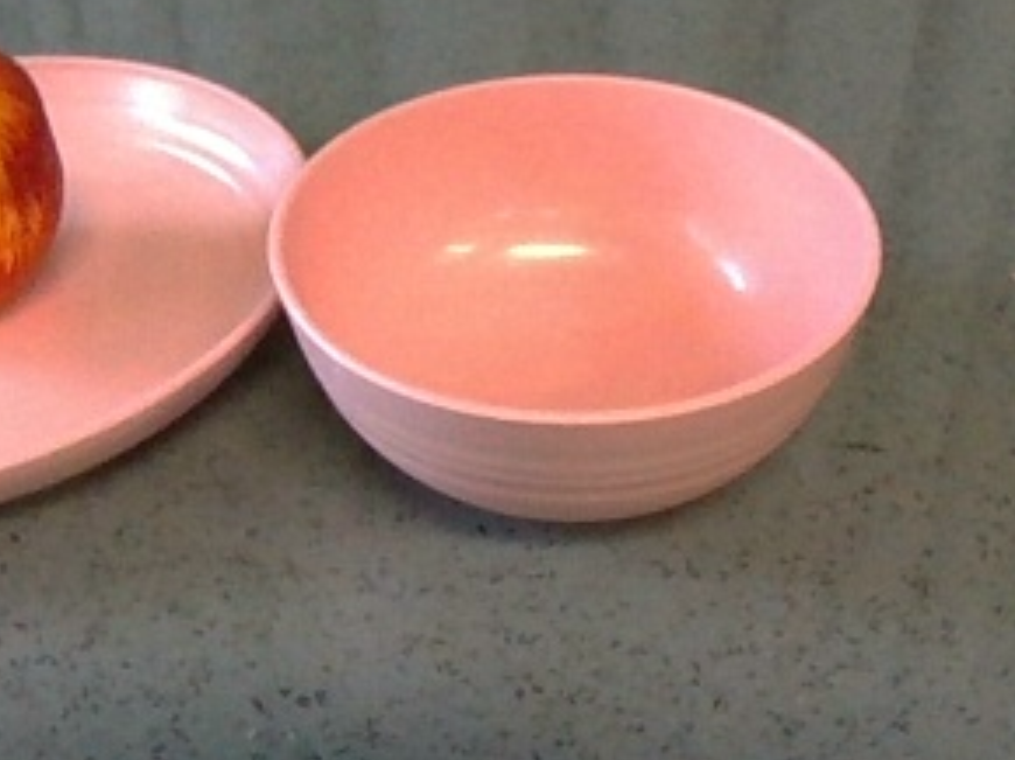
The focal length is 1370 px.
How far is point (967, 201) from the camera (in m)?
0.414
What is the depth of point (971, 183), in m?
0.427
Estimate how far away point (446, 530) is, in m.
0.301
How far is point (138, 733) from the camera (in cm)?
26.1
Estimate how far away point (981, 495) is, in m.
0.314
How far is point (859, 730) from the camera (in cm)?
26.1
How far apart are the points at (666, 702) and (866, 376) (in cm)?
11.3
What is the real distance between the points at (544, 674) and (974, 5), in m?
0.377
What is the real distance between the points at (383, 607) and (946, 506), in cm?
13.0
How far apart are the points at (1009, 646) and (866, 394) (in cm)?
7.7
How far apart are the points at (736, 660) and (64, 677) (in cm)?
13.4
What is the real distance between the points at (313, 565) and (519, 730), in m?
0.059
